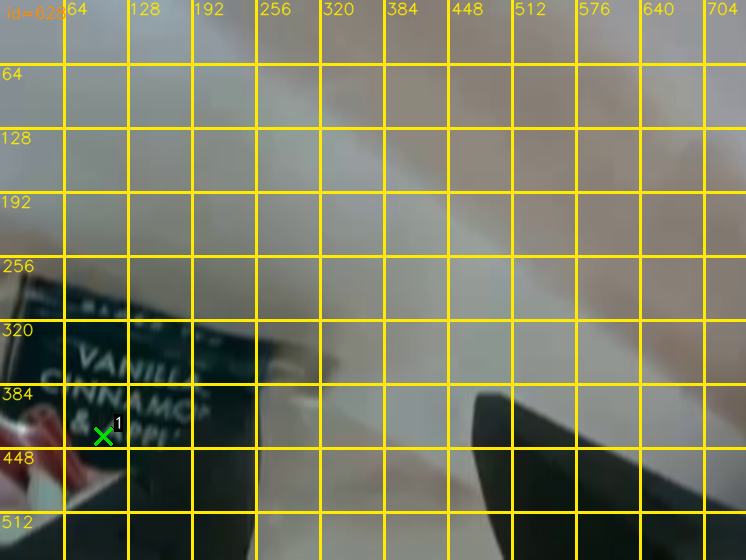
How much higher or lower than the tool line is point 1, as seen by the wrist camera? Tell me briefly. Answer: Roughly 0.005 meters down.
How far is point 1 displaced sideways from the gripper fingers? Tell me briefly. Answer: Probably 0.047 meters to the left.
